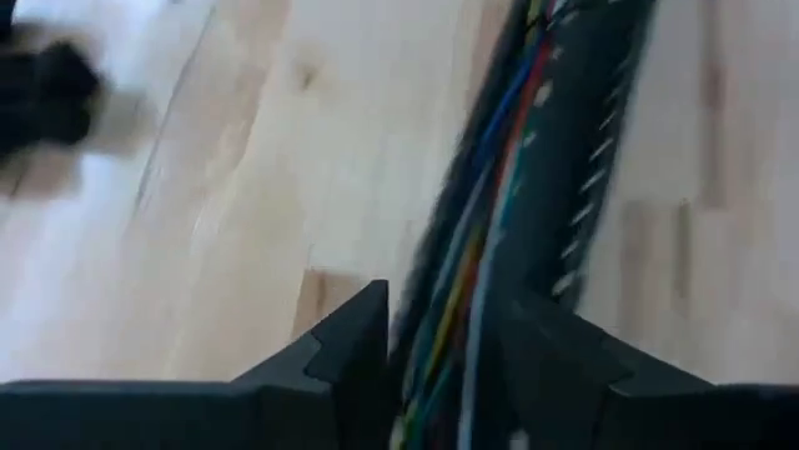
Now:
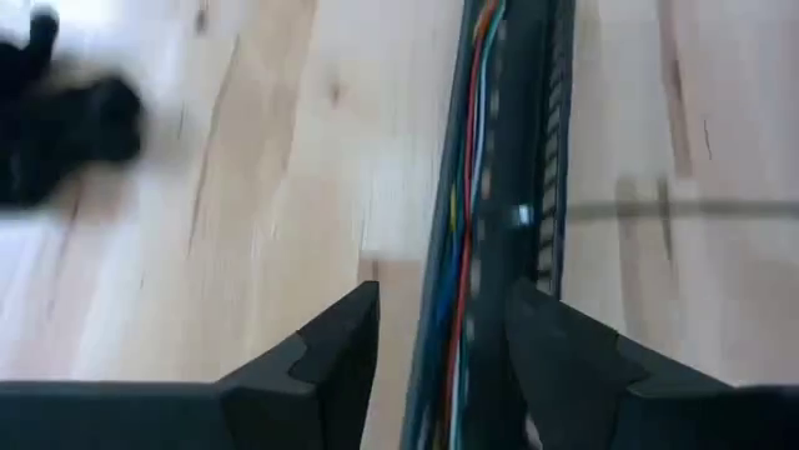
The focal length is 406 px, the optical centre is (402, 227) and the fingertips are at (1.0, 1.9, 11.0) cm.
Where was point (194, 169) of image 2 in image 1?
[144, 153]
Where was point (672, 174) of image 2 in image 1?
[696, 203]
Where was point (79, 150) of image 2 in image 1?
[29, 124]
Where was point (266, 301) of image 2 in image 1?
[199, 309]
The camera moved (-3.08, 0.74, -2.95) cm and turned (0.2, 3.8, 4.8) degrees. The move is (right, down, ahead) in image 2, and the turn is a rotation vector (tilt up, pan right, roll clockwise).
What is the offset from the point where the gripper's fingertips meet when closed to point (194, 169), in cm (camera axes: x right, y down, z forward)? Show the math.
Same point in image 1: (144, 153)
Lens distortion: small
With the camera's turn undone = (144, 153) rotated by (-0.2, -3.8, -4.8) degrees = (99, 175)
Disparity in x = 99 - 194 = -95 px
Pixels from centre = 99 - 402 = -303 px
Depth = (focal length * move right - pixels from centre * move ahead) / disparity = (406 * (-3.08) - (-303) * (-2.95)) / (-95) = (-1250.48 - 893.85) / (-95) = -2144.33 / (-95) = 22.6 cm
Right of the camera: about -11.8 cm
Down from the camera: about -3.3 cm
Offset = (right, down, depth) - fingertips = (-11.8, -3.3, 22.6) - (1.0, 1.9, 11.0) = (-12.8, -5.2, 11.6) cm
Between the fingers? no
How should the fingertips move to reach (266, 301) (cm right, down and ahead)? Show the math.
Same point in image 1: (199, 309)
Lens distortion: small
With the camera's turn undone = (199, 309) rotated by (-0.2, -3.8, -4.8) degrees = (172, 332)
Disparity in x = 172 - 266 = -94 px
Pixels from centre = 172 - 402 = -230 px
Depth = (focal length * move right - pixels from centre * move ahead) / disparity = (406 * (-3.08) - (-230) * (-2.95)) / (-94) = (-1250.48 - 678.5) / (-94) = -1928.98 / (-94) = 20.5 cm
Right of the camera = (x - centre x) * depth / focal length = (266 - 402) * 20.5 / 406 = -6.9 cm
Down from the camera = (y - centre y) * depth / focal length = (301 - 227) * 20.5 / 406 = 3.7 cm
Offset = (right, down, depth) - fingertips = (-6.9, 3.7, 20.5) - (1.0, 1.9, 11.0) = (-7.9, 1.8, 9.5) cm
Between the fingers? no
